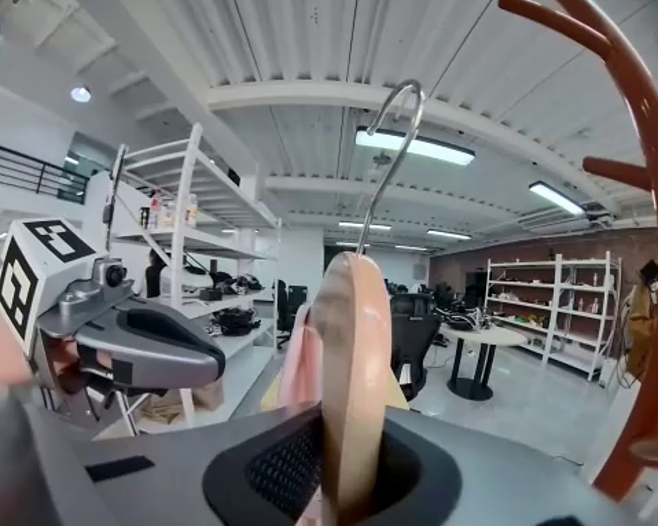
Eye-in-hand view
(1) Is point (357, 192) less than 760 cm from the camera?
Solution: Yes
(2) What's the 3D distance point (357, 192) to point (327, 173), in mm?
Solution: 605 mm
